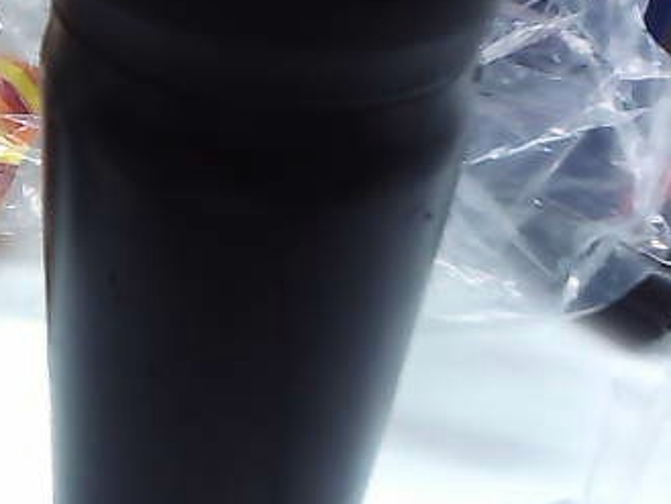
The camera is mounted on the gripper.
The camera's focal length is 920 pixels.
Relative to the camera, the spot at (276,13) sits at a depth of 9.7 cm.
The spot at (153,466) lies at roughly 14.9 cm from the camera.
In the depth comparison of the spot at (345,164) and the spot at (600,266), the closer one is the spot at (345,164).
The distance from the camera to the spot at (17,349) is 29.6 cm.
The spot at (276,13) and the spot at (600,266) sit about 21.3 cm from each other.
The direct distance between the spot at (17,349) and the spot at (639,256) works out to 19.6 cm.
